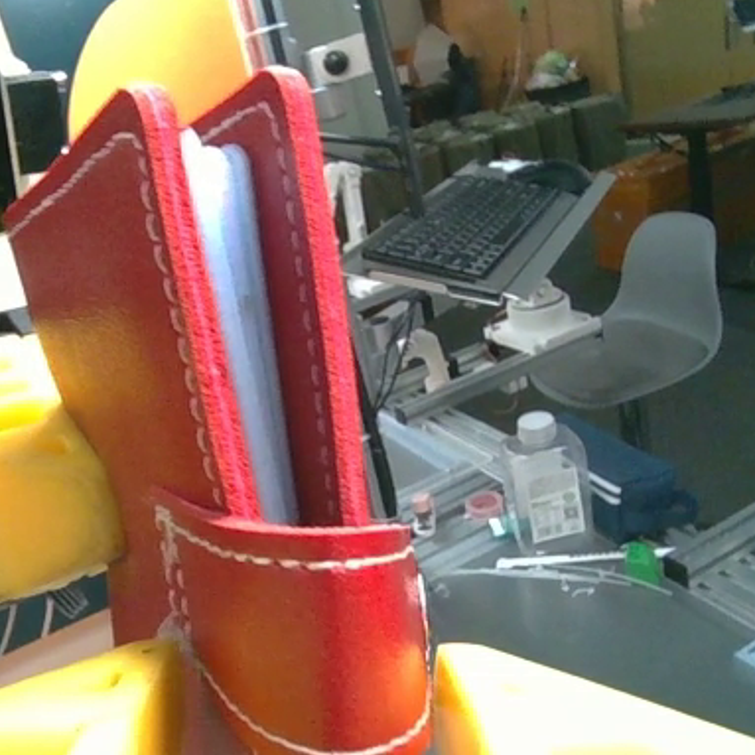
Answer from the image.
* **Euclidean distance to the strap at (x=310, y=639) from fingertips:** 1.6cm
